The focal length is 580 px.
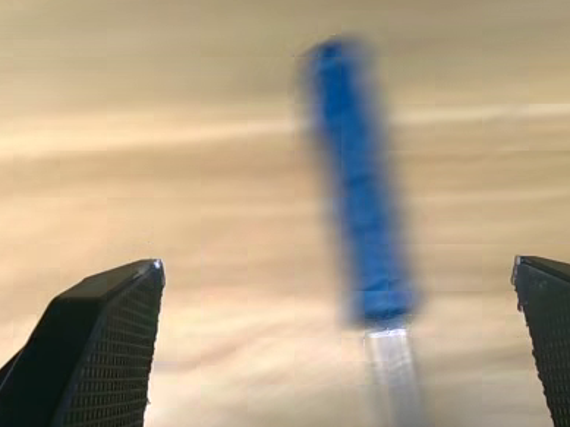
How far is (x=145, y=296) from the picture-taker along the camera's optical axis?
95 mm

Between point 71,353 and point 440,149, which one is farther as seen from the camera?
point 440,149

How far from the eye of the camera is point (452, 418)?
0.523ft

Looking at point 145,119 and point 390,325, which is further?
point 145,119

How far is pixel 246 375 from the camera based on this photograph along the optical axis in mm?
168

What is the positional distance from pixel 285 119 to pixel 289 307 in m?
0.07

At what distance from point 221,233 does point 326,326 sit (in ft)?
0.15

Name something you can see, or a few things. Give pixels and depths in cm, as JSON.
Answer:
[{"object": "handle", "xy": [358, 199], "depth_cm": 17.6}]

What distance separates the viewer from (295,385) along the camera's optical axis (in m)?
0.17

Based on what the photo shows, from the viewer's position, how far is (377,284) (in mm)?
165

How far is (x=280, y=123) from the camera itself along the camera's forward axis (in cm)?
20.2

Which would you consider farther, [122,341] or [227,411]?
[227,411]

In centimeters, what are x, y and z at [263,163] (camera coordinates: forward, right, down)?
(19.7, -0.7, -1.7)

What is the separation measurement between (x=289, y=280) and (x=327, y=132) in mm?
49

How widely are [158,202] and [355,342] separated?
7.9 centimetres

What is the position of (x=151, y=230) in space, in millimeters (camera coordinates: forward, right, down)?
(190, -44, 6)

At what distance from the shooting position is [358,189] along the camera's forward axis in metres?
0.18

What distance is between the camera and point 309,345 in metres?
0.17
